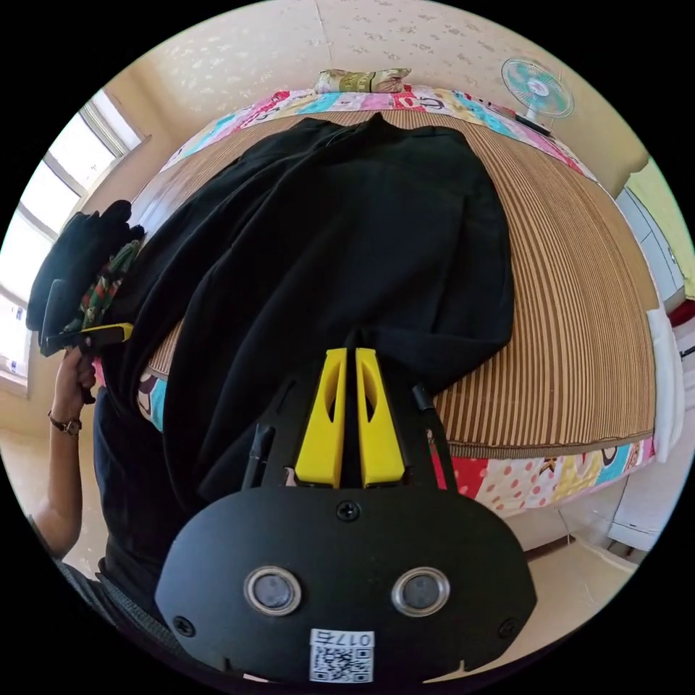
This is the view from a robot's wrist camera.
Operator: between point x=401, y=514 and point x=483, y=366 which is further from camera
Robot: The more distant is point x=483, y=366.
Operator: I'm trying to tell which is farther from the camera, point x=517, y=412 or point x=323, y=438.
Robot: Point x=517, y=412.
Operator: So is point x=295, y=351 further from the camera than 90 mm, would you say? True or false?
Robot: True
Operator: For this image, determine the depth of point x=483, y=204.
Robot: It's about 176 mm away.
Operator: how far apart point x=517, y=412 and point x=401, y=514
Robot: Straight line: 153 mm.
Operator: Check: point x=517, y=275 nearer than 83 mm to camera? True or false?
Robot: False
